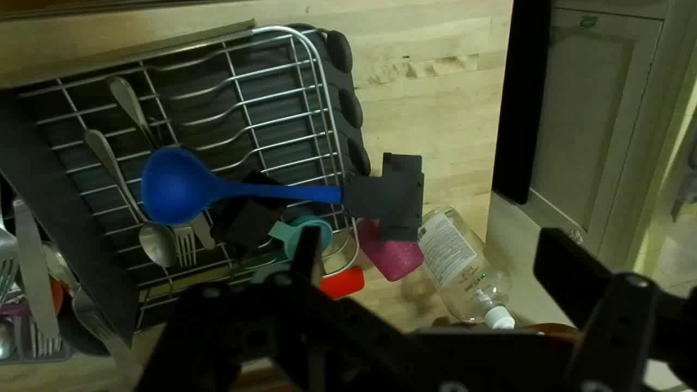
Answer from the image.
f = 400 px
Is the blue spoon near (188, 188) less than 100 centimetres from the camera?
Yes.

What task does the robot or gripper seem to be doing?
It seems to be handling a utensil at a dish rack, either picking it up or putting it down.

Does the dark block near (383, 198) sit beyond the 76 centimetres mark from the camera?
No.

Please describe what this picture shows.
A dark gripper reaches over a wooden kitchen counter with a wire dish rack holding a ladle and metal cutlery, next to a pink cup and a clear bottle with a white cap.

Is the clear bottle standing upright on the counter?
No, the clear bottle is lying on its side.

How far does the camera sit from the metal spoon near (158, 245)? Spell it out.
Fifty-one centimetres.

